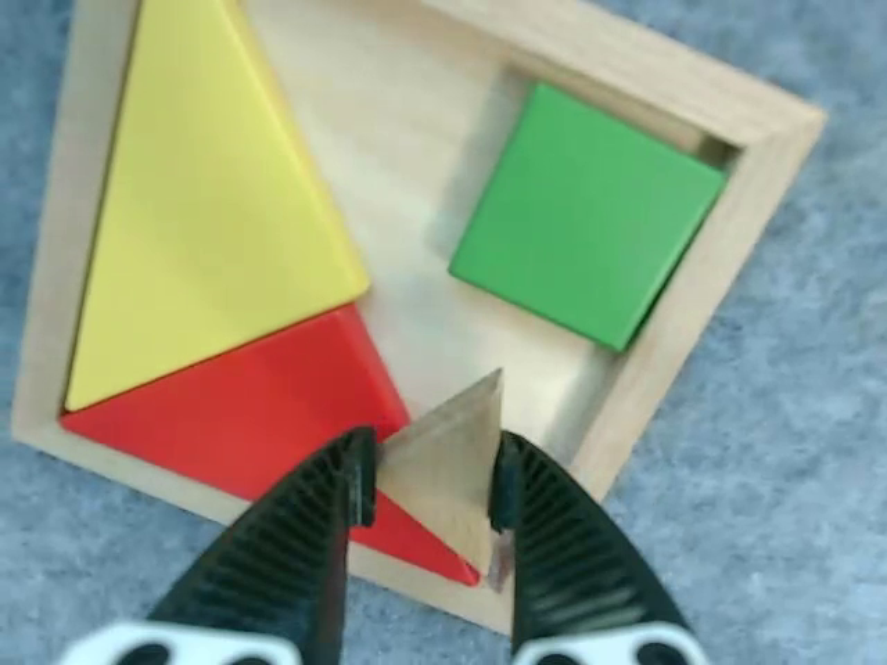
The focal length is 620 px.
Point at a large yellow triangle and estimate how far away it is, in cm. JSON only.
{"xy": [223, 245], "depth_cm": 11.5}
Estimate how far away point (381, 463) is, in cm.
11.7
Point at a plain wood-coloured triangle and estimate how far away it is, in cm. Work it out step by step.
Position in the image: (435, 470)
Edge pixels: (381, 465), (491, 471)
Size in the image = sqrt((491 - 381)**2 + (471 - 465)**2) = 110 px
True size ~ 2.1 cm
Distance = focal length * true size / size in the image = 620 * 2.1 / 110 = 11.8 cm
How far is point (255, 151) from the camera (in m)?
0.11
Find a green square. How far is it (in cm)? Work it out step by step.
Position in the image: (586, 218)
Edge pixels: (540, 313), (633, 127)
Size in the image = sqrt((633 - 540)**2 + (313 - 127)**2) = 208 px
True size ~ 3.4 cm
Distance = focal length * true size / size in the image = 620 * 3.4 / 208 = 10.1 cm
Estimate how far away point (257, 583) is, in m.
0.08
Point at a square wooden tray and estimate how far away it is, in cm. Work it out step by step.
Position in the image: (405, 90)
Edge pixels: (295, 116), (716, 306)
Size in the image = sqrt((716 - 295)**2 + (306 - 116)**2) = 462 px
True size ~ 8.2 cm
Distance = focal length * true size / size in the image = 620 * 8.2 / 462 = 11.0 cm
